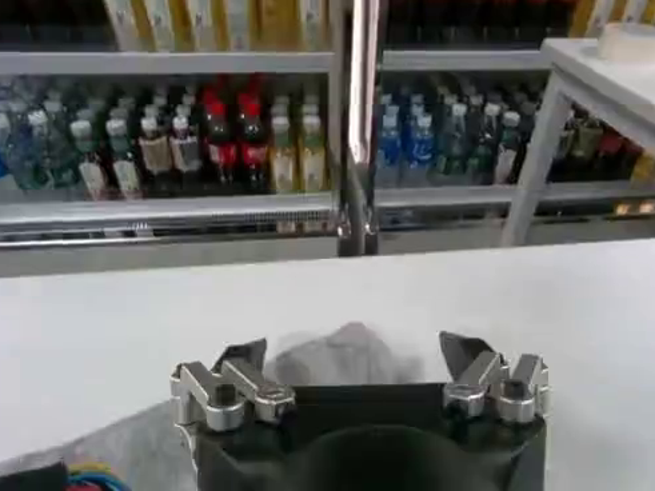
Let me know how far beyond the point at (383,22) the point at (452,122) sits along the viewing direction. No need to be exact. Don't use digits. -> Two hundred twenty-one millimetres.
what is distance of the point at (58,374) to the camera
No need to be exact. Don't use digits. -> Two hundred seventeen millimetres.
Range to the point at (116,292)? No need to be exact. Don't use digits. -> Two hundred sixty-one millimetres.
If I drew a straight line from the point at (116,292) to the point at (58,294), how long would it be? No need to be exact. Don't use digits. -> Thirty-three millimetres.
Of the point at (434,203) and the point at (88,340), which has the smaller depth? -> The point at (88,340).
